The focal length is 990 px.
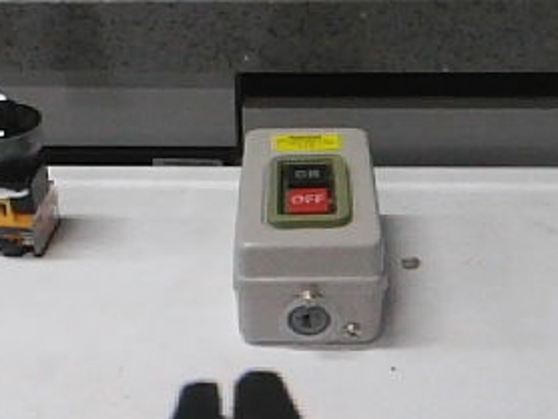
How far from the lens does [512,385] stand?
1.248 ft

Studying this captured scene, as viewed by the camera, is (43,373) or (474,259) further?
(474,259)

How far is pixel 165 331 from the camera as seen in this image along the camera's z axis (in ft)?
1.35

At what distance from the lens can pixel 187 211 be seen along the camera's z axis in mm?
492

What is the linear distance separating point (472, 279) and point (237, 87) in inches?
6.36

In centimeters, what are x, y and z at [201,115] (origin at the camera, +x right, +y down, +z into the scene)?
(-4.2, -5.1, 52.8)

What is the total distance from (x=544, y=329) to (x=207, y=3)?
8.52 inches

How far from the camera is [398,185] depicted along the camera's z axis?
1.680 feet

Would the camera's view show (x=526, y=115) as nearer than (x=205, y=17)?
No

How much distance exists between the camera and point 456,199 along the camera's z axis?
498 millimetres

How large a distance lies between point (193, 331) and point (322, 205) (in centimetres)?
7.6

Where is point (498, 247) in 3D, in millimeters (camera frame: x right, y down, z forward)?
(101, 17, 462)

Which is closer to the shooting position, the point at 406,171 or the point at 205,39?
the point at 205,39

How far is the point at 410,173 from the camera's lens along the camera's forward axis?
0.52m

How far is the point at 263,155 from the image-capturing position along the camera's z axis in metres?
0.44

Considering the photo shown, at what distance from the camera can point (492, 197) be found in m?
0.50

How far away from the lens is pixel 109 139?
1.762ft

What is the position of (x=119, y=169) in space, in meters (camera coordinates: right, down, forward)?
(-0.086, -0.022, 0.530)

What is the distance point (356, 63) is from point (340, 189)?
0.11m

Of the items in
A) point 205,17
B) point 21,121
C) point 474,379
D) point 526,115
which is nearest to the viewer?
point 474,379

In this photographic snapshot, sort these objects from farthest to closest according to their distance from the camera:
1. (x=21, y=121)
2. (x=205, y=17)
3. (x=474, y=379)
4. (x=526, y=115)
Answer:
(x=526, y=115) > (x=205, y=17) > (x=21, y=121) > (x=474, y=379)

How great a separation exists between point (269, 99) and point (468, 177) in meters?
0.11

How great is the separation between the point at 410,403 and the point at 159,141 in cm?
22.9
